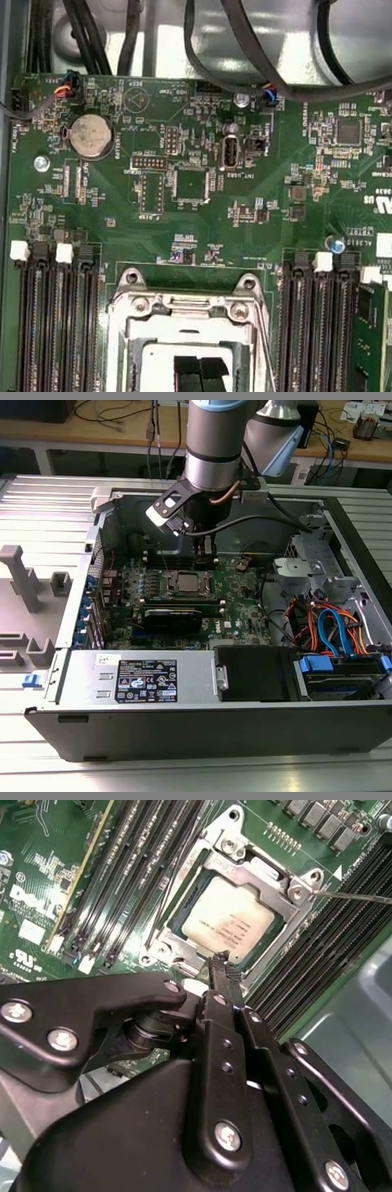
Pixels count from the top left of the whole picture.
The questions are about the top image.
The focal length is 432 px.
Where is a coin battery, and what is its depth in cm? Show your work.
Pixel: (92, 136)
Edge pixels: (75, 150), (106, 119)
Apparent span = sqrt((106 - 75)**2 + (150 - 119)**2) = 44 px
Real span ~ 2.0 cm
Depth = focal length * real span / apparent span = 432 * 2.0 / 44 = 19.6 cm
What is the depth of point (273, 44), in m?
0.22
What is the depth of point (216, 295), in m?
0.20
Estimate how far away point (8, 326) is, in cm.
20.6
